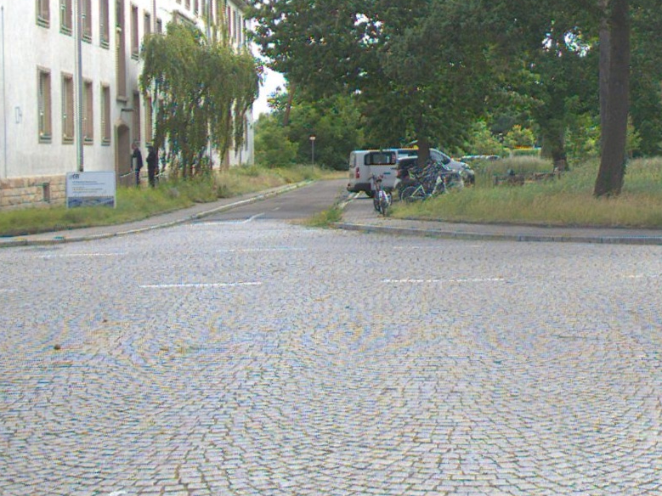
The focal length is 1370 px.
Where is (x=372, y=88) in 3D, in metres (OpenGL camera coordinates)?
(1.42, 5.19, -46.83)

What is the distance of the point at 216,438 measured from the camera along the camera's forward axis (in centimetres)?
785

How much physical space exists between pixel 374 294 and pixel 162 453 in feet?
26.8

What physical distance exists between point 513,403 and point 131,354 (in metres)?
3.91

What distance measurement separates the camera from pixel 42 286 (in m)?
17.8

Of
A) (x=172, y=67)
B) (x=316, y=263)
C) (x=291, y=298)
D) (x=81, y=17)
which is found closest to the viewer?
(x=291, y=298)

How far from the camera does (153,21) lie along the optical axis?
62047 millimetres

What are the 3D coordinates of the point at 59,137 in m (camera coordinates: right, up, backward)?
(-8.71, 3.42, -45.12)

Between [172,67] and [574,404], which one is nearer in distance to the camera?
[574,404]

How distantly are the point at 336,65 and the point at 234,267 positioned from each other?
2701 centimetres

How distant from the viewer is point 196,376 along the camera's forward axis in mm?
9962

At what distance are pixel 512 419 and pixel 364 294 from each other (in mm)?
7588

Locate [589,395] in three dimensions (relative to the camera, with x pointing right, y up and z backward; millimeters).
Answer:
(1646, -901, -8726)

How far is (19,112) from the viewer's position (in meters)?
40.5

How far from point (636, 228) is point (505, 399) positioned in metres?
18.4

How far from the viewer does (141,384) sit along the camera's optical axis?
984cm

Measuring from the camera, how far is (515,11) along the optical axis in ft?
107

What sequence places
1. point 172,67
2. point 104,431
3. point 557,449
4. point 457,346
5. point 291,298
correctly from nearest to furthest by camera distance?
1. point 557,449
2. point 104,431
3. point 457,346
4. point 291,298
5. point 172,67

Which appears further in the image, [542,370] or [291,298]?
[291,298]

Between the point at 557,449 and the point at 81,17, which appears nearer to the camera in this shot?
the point at 557,449

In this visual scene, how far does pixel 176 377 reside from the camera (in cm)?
997

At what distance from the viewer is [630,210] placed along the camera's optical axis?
28.2m

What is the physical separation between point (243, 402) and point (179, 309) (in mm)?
5878
